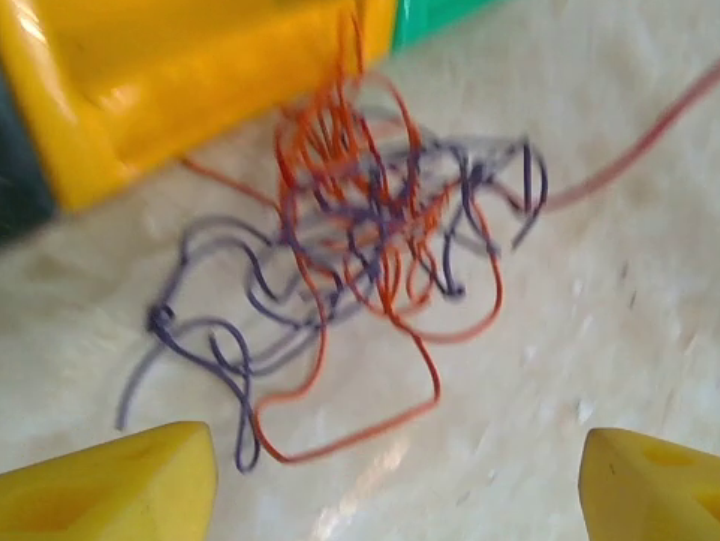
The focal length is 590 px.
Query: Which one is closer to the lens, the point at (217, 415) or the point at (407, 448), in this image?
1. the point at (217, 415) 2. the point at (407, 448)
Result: 1
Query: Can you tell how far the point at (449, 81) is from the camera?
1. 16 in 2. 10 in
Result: 2
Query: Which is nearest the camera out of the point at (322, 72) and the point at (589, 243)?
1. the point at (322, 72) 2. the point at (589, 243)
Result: 1
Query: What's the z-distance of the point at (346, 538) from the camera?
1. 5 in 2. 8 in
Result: 2
